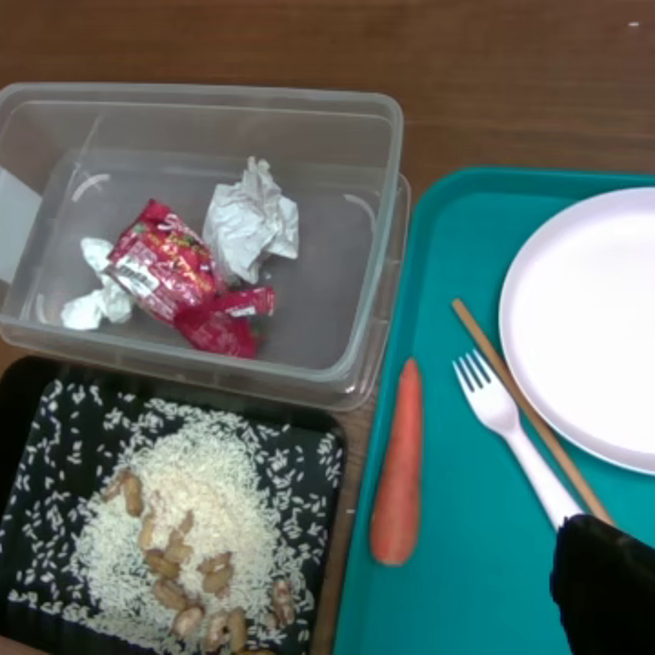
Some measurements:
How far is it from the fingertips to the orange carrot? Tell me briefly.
291 millimeters from the fingertips.
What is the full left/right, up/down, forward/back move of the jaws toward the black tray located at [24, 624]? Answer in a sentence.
The fingertips need to go 180 millimeters left, 304 millimeters down and 213 millimeters forward.
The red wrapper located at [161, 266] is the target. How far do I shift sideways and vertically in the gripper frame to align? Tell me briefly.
The gripper should go 82 millimeters left and 73 millimeters down.
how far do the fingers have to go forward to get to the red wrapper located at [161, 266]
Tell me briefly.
328 millimeters.
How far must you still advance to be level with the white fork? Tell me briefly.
254 millimeters along the approach axis.
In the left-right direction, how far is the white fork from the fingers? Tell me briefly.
From here, 139 millimeters right.
